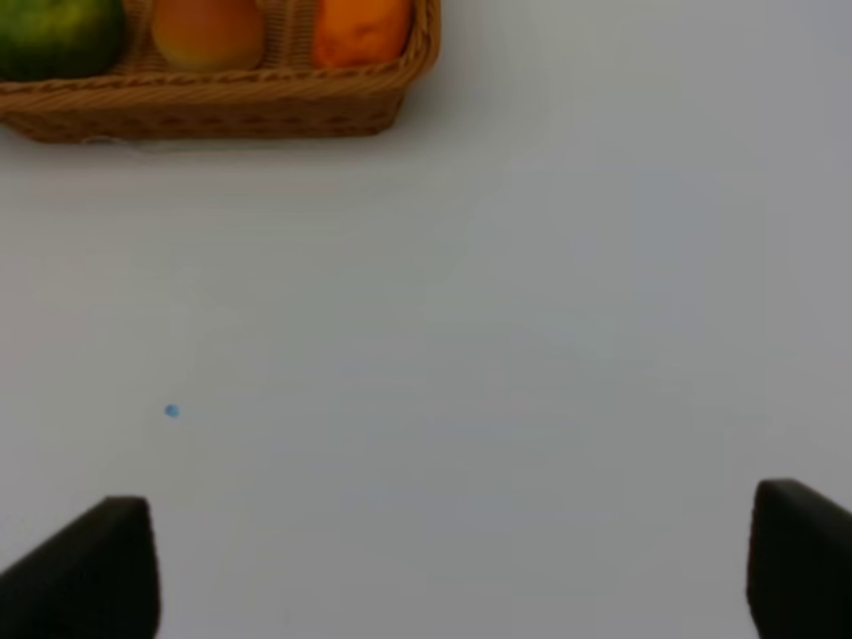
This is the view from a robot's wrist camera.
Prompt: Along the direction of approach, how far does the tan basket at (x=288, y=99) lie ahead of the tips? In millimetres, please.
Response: 347 millimetres

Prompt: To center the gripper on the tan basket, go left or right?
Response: Left

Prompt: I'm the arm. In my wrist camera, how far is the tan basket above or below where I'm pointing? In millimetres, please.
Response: 21 millimetres up

